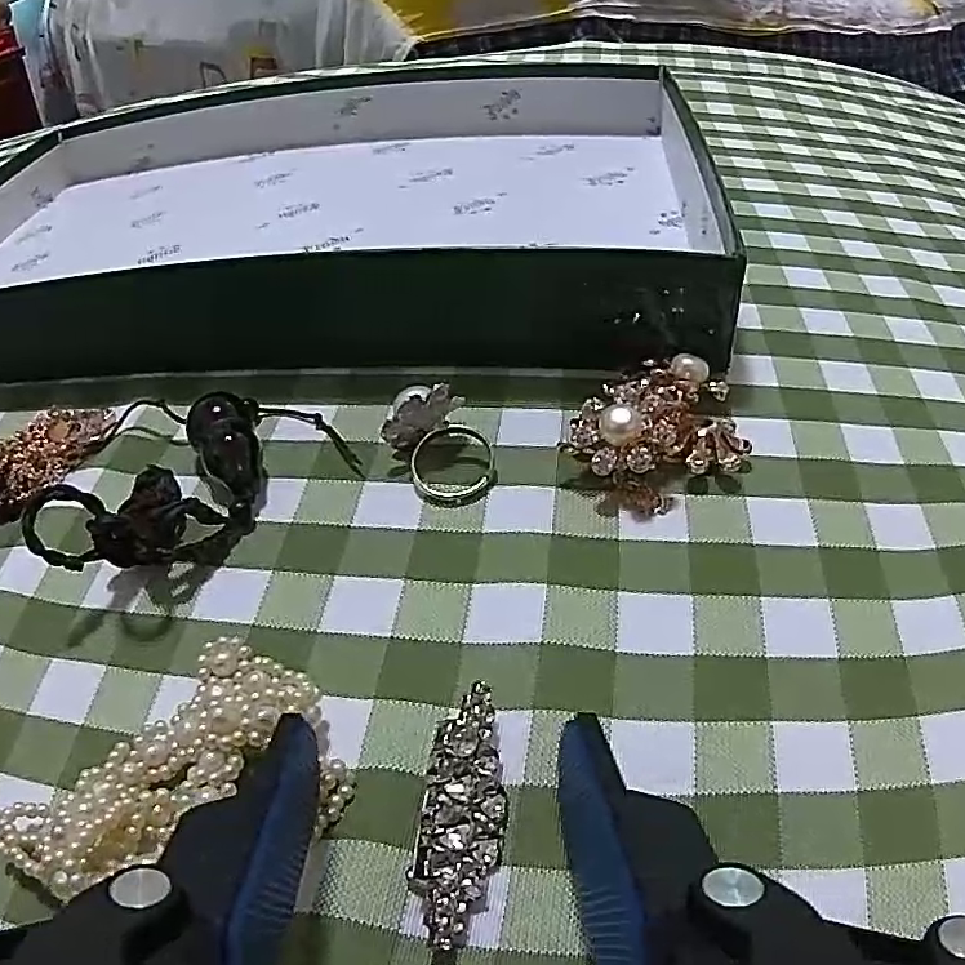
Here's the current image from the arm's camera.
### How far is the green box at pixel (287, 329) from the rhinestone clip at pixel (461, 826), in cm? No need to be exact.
around 14 centimeters

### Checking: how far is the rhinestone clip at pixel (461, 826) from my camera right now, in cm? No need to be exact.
around 12 centimeters

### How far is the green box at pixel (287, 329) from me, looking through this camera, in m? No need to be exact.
around 0.21 meters

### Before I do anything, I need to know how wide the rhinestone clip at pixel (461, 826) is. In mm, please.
around 14 millimeters

